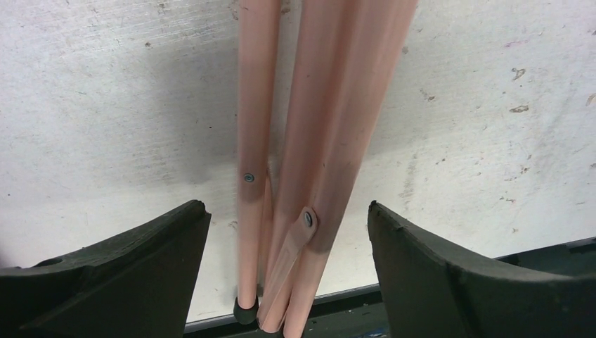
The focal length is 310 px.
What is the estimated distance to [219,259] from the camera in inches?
8.23

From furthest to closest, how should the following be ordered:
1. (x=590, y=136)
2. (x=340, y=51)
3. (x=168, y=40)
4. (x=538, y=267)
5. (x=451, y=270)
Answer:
1. (x=538, y=267)
2. (x=590, y=136)
3. (x=168, y=40)
4. (x=340, y=51)
5. (x=451, y=270)

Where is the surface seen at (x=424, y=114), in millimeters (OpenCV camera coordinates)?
(66, -30, 157)

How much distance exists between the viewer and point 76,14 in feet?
0.350

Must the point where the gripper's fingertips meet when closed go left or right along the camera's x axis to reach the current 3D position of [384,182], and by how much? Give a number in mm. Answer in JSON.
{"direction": "right", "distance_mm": 59}

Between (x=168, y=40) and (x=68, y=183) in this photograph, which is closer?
(x=168, y=40)

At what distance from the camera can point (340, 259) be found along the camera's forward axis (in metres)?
0.231

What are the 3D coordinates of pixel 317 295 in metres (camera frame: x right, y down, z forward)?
(0.018, 0.106, 0.263)

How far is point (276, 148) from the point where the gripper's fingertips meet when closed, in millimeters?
29

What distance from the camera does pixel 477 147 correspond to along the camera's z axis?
0.178 meters

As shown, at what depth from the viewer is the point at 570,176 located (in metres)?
0.209

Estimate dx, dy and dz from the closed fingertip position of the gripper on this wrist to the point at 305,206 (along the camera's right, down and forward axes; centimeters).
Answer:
(0.9, -0.2, -1.6)

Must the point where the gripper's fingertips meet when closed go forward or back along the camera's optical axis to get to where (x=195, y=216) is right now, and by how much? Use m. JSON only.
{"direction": "back", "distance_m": 0.019}

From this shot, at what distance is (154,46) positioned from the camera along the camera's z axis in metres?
0.117

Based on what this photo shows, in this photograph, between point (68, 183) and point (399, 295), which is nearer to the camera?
point (399, 295)

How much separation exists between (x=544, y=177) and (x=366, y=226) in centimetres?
12.6

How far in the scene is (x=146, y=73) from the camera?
0.404ft

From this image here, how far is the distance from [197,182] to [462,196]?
0.172 meters

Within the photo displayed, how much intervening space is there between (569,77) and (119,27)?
212 millimetres

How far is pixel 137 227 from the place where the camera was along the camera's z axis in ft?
0.339

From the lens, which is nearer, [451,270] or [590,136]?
[451,270]

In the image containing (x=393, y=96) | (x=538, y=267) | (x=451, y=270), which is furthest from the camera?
(x=538, y=267)

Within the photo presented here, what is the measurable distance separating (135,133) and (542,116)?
21.6 centimetres

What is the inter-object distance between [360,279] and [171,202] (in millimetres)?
167

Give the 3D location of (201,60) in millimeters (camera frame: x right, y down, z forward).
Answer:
(-39, -45, 123)

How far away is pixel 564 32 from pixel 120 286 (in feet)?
0.668

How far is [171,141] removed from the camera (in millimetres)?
145
